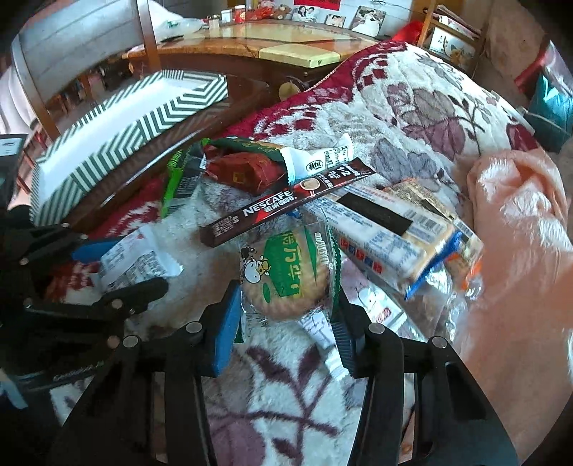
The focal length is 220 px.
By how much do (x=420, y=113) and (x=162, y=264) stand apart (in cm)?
43.2

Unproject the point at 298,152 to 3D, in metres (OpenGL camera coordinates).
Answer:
(0.012, 0.067, -0.171)

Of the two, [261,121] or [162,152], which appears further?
[261,121]

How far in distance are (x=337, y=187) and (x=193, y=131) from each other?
0.200 metres

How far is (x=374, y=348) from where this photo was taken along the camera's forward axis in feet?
0.220

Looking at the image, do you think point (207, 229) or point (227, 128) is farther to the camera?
point (227, 128)

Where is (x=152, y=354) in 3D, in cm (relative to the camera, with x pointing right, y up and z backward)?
(-4.7, -4.3, -6.1)

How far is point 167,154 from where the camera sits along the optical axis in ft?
0.742

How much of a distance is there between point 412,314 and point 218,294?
0.145 m

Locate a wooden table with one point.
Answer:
(250, 39)

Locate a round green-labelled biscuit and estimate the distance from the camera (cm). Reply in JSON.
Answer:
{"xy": [286, 272], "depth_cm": 10.8}

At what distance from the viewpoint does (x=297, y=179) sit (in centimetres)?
17.9

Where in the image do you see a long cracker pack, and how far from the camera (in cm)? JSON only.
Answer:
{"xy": [386, 233], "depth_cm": 12.1}

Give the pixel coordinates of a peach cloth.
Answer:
(519, 233)

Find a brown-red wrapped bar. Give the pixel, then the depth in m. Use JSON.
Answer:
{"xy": [247, 172], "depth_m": 0.170}

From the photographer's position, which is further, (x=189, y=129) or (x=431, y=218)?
(x=189, y=129)

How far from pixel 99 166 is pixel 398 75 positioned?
498mm

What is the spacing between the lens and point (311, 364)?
13.3 cm

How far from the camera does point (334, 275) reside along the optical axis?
103 millimetres

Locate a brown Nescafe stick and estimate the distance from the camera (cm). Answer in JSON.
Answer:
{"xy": [286, 204], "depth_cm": 15.8}

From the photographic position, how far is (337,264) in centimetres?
10.5

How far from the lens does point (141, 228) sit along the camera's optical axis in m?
0.158

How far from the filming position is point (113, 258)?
134 mm
